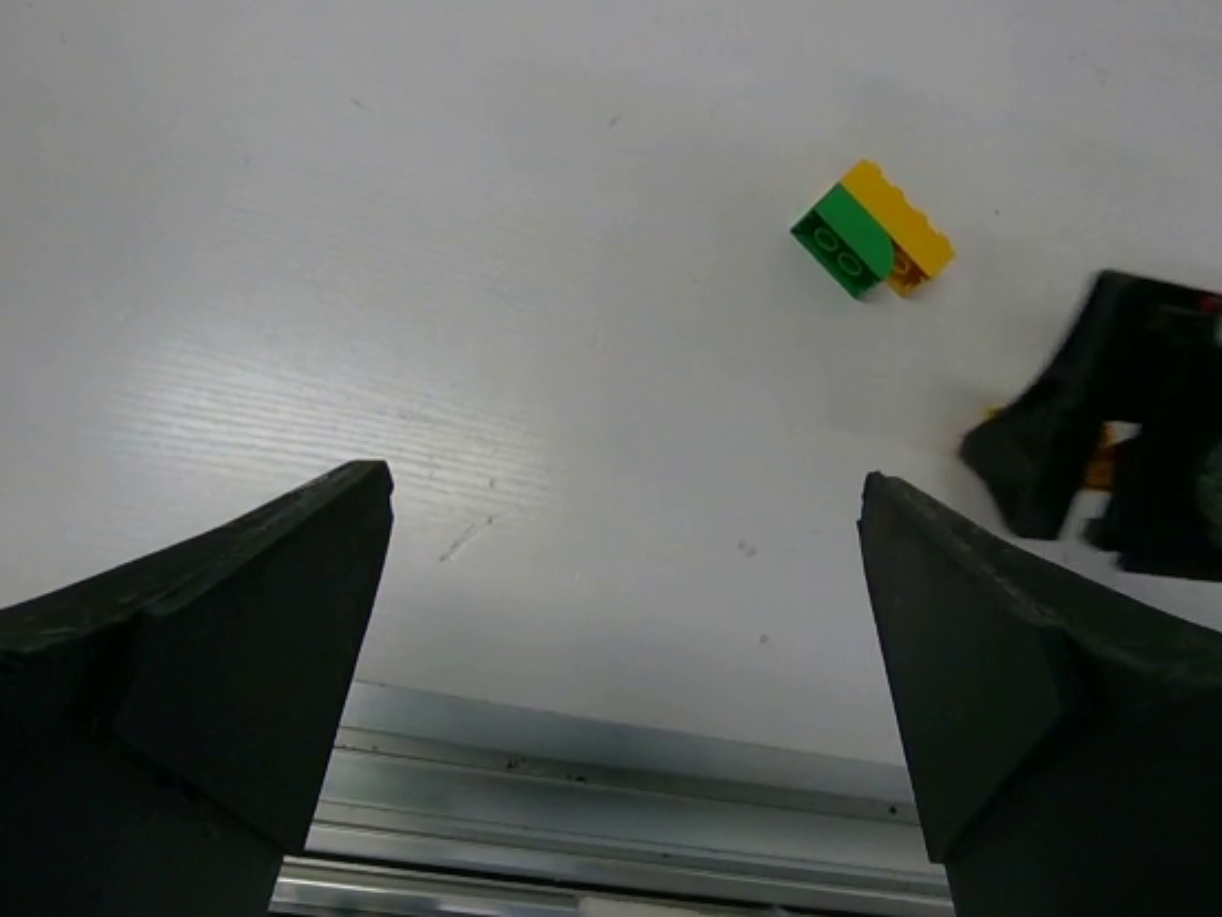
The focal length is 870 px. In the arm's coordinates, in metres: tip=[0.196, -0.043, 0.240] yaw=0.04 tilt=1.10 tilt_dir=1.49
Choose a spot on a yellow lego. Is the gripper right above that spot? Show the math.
Yellow lego: at (924, 251)
Going straight down, the gripper lands at: (521, 540)
Error right in the image ≈ 0.178 m
Error up in the image ≈ 0.134 m
Image right, in the arm's axes = (cos(yaw), sin(yaw)) = (cos(0.04), sin(0.04)) = (0.999, 0.040)
Image up, in the arm's axes = (-sin(yaw), cos(yaw)) = (-0.040, 0.999)
Move = error right × image right + error up × image up = 0.178 × (0.999, 0.040) + 0.134 × (-0.040, 0.999) = (0.172, 0.141) m
New position = tip + move = (0.196, -0.043) + (0.172, 0.141) = (0.368, 0.098) m
Distance to move = √(0.172² + 0.141²) = 0.222 m
Lined up (within 0.02 m)? 0.222 ≥ 0.02, so no
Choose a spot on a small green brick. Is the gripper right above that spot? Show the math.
Small green brick: at (840, 231)
Going straight down, the gripper lands at: (521, 540)
Error right in the image ≈ 0.136 m
Error up in the image ≈ 0.140 m
Image right, in the arm's axes = (cos(yaw), sin(yaw)) = (cos(0.04), sin(0.04)) = (0.999, 0.040)
Image up, in the arm's axes = (-sin(yaw), cos(yaw)) = (-0.040, 0.999)
Move = error right × image right + error up × image up = 0.136 × (0.999, 0.040) + 0.140 × (-0.040, 0.999) = (0.130, 0.145) m
New position = tip + move = (0.196, -0.043) + (0.130, 0.145) = (0.326, 0.102) m
Distance to move = √(0.130² + 0.145²) = 0.195 m
Lined up (within 0.02 m)? 0.195 ≥ 0.02, so no
